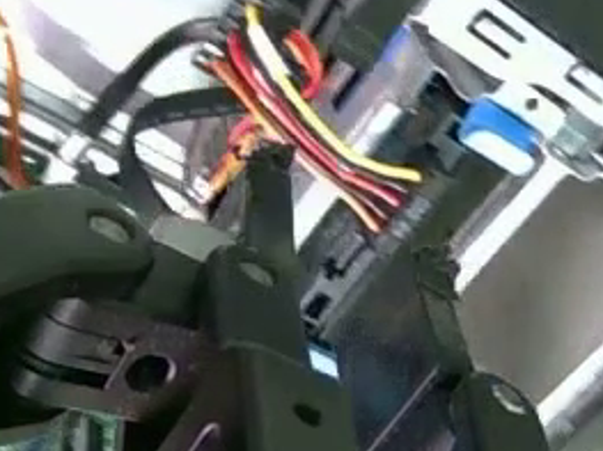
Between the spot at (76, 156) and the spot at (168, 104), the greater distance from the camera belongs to the spot at (76, 156).
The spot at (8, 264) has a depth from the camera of 9.3 centimetres.
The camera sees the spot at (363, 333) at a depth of 14.7 centimetres.
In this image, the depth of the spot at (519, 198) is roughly 21.8 centimetres.
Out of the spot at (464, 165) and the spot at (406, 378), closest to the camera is the spot at (406, 378).
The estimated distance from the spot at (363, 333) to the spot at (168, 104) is 10.5 centimetres.
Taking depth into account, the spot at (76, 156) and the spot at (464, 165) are 13.8 centimetres apart.
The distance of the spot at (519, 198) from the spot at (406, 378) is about 10.0 centimetres.
